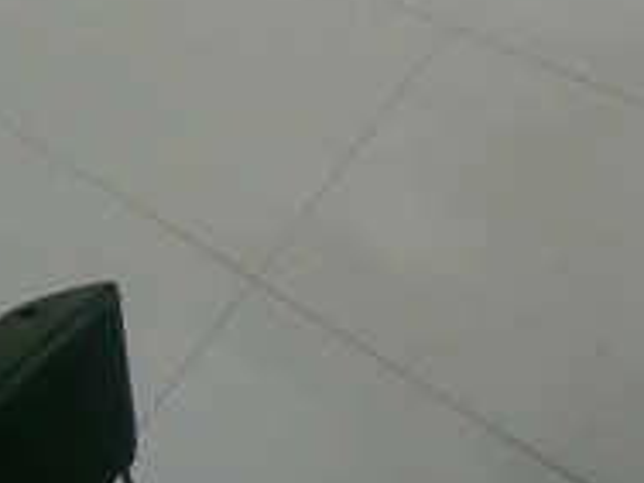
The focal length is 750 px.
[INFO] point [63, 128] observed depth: 237 mm.
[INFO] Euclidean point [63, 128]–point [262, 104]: 63 mm.
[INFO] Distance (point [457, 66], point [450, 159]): 31 mm.
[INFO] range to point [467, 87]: 204 mm.
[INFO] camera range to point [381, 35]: 221 mm.
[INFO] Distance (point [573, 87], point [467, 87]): 29 mm.
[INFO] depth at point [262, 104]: 221 mm.
